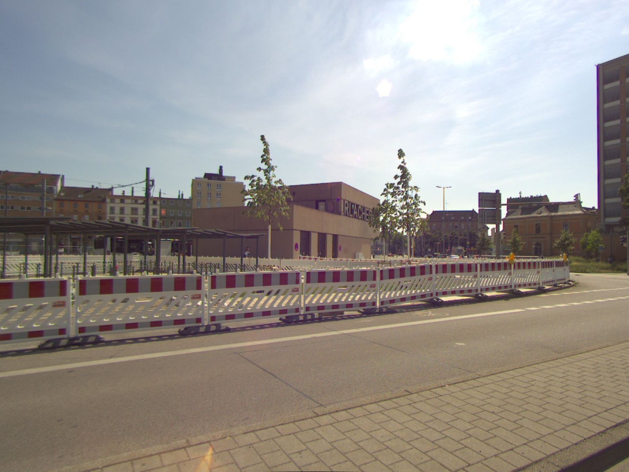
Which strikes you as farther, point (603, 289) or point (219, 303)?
point (603, 289)

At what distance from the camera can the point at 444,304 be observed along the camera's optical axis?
34.0 feet

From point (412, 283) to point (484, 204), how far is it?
17277 mm

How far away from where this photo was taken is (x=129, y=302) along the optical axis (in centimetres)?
1213

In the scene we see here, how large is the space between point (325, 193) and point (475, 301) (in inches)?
1009

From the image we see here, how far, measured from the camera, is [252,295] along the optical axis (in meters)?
12.8

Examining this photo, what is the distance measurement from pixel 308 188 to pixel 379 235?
48.1 ft

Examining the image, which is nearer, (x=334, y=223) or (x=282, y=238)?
(x=282, y=238)

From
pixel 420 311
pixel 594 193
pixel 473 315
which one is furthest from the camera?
pixel 594 193

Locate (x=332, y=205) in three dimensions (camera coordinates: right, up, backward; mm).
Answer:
(1622, 2731, -35417)

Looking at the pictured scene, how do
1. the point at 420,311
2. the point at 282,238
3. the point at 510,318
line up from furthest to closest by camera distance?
the point at 282,238 > the point at 420,311 > the point at 510,318

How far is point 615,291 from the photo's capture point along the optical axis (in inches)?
519

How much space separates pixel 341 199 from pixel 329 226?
163 inches

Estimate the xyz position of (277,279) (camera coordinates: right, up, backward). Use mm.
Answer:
(-795, -905, -8296)

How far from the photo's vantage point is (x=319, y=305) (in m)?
8.89

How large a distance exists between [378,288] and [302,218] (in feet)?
48.6

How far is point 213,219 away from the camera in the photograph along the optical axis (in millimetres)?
29681

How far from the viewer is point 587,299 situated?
11.3 m

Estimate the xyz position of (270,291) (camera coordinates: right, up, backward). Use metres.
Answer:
(-1.63, -1.97, -14.33)

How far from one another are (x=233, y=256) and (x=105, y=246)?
895 inches

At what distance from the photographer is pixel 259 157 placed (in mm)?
15012

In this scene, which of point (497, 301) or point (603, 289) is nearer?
point (497, 301)

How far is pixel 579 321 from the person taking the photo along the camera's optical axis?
7.64 m
